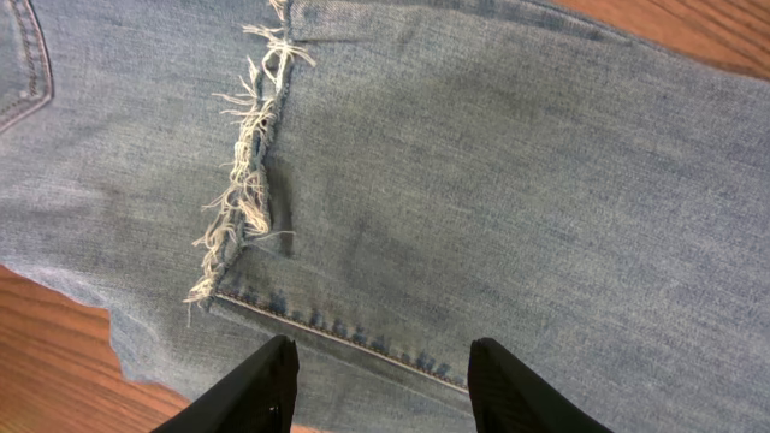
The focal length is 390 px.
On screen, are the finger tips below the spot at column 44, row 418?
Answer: No.
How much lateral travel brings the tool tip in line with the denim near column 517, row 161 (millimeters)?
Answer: 67mm to the right.
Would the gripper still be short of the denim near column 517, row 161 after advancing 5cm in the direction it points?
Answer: Yes.
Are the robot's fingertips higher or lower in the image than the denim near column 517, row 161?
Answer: Lower.
